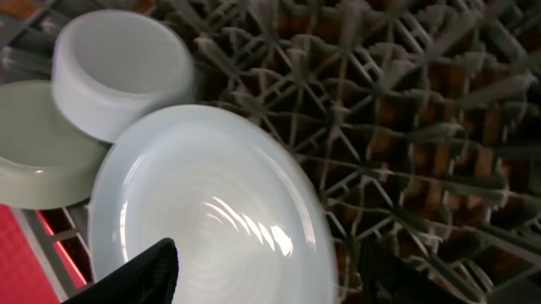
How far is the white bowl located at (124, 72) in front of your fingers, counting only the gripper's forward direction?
145 millimeters
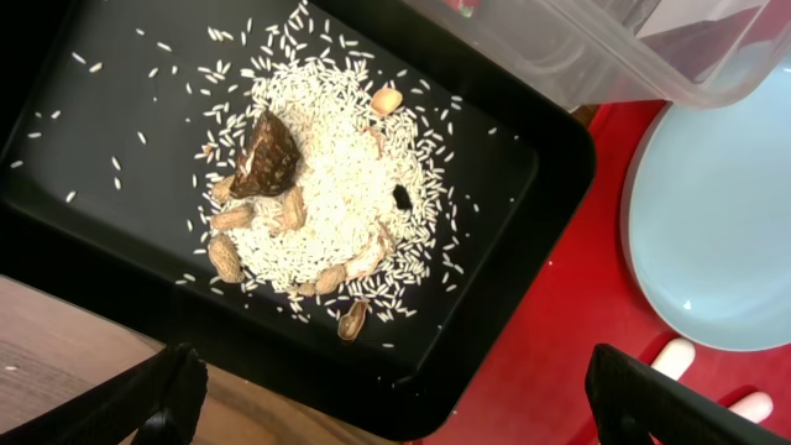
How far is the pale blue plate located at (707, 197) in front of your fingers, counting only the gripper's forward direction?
158 millimeters
